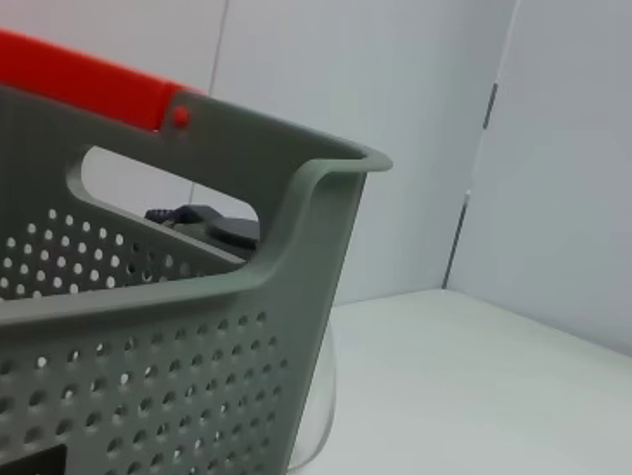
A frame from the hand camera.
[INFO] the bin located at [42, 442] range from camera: 276 millimetres
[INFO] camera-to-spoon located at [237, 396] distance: no spoon visible
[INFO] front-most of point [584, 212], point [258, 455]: point [258, 455]
